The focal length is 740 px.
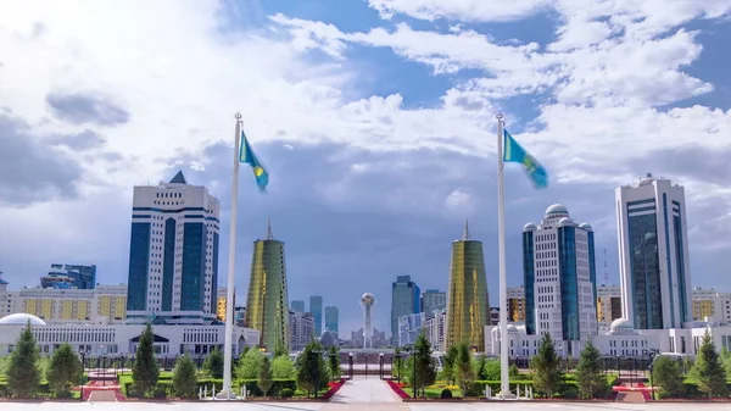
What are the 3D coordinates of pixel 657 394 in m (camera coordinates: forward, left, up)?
(53.88, -21.35, -13.82)

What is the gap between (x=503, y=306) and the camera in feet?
157

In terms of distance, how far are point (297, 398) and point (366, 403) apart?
6.02 meters

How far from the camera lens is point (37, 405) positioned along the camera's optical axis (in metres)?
44.2

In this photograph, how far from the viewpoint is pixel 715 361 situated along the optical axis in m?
51.1

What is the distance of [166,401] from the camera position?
4703 centimetres

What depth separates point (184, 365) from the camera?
49.2 metres

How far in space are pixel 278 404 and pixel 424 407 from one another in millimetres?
9283

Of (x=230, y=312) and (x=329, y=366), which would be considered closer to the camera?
(x=230, y=312)

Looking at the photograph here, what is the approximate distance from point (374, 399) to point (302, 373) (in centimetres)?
550

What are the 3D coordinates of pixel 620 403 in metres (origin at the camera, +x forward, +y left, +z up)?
(47.47, -16.45, -12.72)

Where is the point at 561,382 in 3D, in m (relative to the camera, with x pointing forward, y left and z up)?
(50.38, -13.38, -12.09)

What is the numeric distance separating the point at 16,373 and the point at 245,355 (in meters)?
23.6

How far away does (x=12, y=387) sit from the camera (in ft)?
159

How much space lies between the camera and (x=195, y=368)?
5006cm

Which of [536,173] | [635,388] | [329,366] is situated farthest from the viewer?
[329,366]

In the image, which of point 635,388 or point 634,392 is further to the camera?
point 635,388

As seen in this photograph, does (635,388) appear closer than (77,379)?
No

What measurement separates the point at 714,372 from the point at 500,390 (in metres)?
14.7

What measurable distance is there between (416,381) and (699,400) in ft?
64.7

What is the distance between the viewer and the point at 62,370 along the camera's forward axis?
50250 mm

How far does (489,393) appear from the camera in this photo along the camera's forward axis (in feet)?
170

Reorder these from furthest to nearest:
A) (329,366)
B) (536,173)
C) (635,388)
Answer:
(329,366), (635,388), (536,173)
